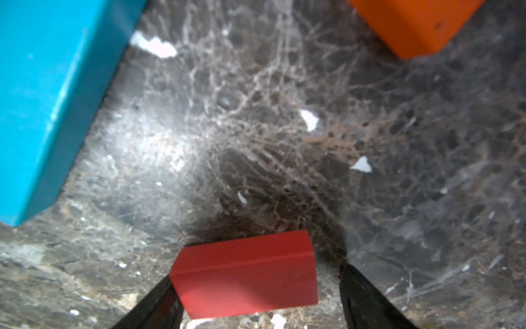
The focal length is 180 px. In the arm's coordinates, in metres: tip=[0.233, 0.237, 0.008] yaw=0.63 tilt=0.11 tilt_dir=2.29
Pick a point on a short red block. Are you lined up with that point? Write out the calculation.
Short red block: pixel (254, 274)
Spot straight below the gripper: (261, 273)
Error right in the picture ≈ -0.003 m
Error up in the picture ≈ 0.017 m
Picture right, in the arm's axes = (cos(yaw), sin(yaw)) = (cos(0.63), sin(0.63)) = (0.808, 0.589)
Picture up, in the arm's axes = (-sin(yaw), cos(yaw)) = (-0.589, 0.808)
Move = error right × picture right + error up × picture up = -0.003 × (0.808, 0.589) + 0.017 × (-0.589, 0.808) = (-0.012, 0.012) m
New position = tip + move = (0.233, 0.237) + (-0.012, 0.012) = (0.221, 0.249) m
Distance to move = √((-0.012)² + 0.012²) = 0.017 m
Lined up (within 0.02 m)? 0.017 < 0.02, so yes
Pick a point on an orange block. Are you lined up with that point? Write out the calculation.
Orange block: pixel (415, 25)
Spot straight below the gripper: (261, 273)
Error right in the picture ≈ 0.038 m
Error up in the picture ≈ 0.096 m
Picture right, in the arm's axes = (cos(yaw), sin(yaw)) = (cos(0.63), sin(0.63)) = (0.808, 0.589)
Picture up, in the arm's axes = (-sin(yaw), cos(yaw)) = (-0.589, 0.808)
Move = error right × picture right + error up × picture up = 0.038 × (0.808, 0.589) + 0.096 × (-0.589, 0.808) = (-0.026, 0.100) m
New position = tip + move = (0.233, 0.237) + (-0.026, 0.100) = (0.207, 0.337) m
Distance to move = √((-0.026)² + 0.100²) = 0.103 m
Lined up (within 0.02 m)? 0.103 ≥ 0.02, so no
